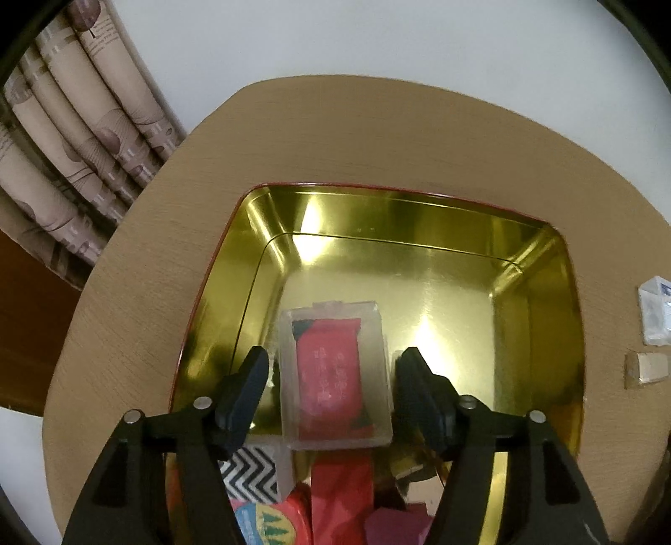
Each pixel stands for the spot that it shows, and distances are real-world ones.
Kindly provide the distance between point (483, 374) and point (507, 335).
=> 3.0 cm.
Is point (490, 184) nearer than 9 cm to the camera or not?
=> No.
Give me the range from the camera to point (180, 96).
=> 39.3 cm.
